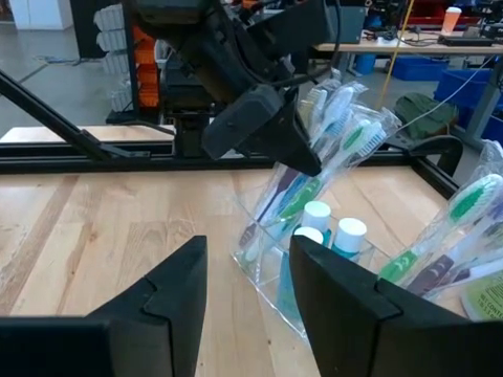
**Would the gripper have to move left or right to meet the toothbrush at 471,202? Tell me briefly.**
To reach the toothbrush at 471,202, the hand has to go right.

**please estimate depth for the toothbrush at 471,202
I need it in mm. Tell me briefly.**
The z-distance from the camera to the toothbrush at 471,202 is 172 millimetres.

